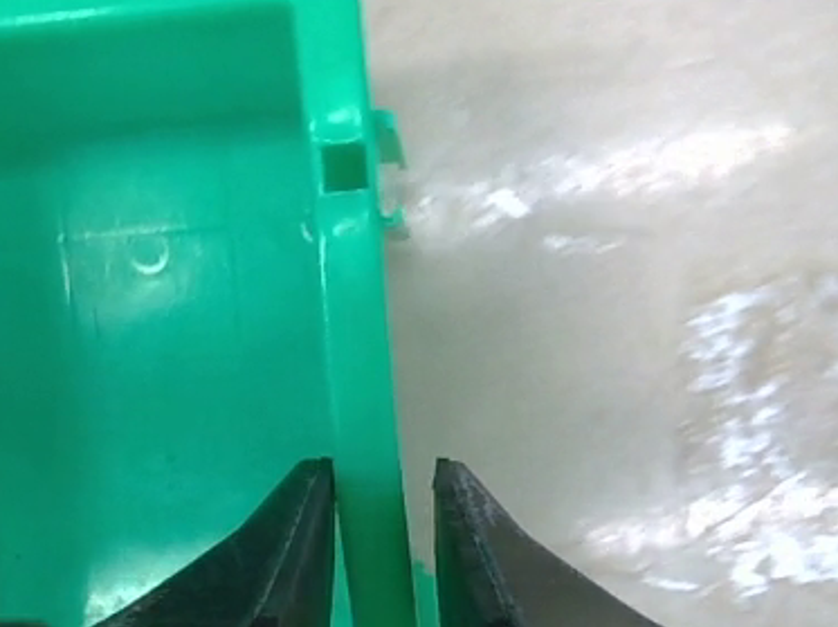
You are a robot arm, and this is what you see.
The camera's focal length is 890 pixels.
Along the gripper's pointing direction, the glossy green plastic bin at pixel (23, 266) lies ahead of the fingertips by 68 mm.
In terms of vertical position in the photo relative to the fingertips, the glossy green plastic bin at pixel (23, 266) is further up.
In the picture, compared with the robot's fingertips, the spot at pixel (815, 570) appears lower.
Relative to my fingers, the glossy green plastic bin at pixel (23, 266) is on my left.
